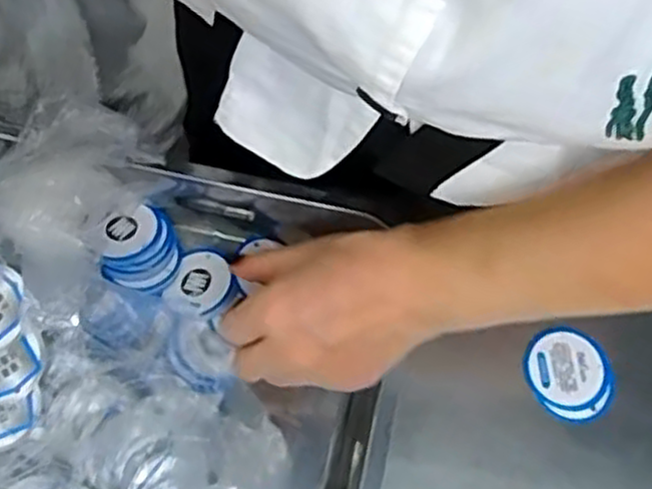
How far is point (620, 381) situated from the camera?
0.471 m

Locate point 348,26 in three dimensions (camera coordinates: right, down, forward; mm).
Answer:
(6, -64, 219)

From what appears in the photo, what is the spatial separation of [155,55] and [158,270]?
0.525 meters

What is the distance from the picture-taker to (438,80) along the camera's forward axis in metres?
0.221

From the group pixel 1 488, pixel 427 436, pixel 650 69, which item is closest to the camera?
pixel 650 69

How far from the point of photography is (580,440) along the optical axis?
0.459 m

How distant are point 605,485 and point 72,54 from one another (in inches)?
26.32

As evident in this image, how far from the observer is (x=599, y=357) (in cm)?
47.3

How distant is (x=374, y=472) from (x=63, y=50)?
1.998 ft

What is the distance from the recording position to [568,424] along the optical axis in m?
0.461

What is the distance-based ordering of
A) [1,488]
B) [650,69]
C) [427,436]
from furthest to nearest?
[427,436] → [1,488] → [650,69]

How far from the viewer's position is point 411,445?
45.2 centimetres

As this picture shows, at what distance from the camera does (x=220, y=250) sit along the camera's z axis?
479 millimetres

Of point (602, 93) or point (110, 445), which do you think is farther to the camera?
point (110, 445)

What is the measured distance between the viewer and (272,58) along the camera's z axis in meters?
0.360

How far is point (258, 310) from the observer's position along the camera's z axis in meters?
0.364

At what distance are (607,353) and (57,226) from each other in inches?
13.12

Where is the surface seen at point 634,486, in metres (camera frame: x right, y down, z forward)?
(0.180, 0.141, 0.454)

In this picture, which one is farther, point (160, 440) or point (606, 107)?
point (160, 440)

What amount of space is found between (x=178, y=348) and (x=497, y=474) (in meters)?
0.201

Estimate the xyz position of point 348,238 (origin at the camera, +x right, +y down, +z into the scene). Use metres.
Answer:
(0.011, -0.003, 0.374)

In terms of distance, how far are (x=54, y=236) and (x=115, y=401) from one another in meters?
0.099

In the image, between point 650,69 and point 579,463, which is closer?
point 650,69
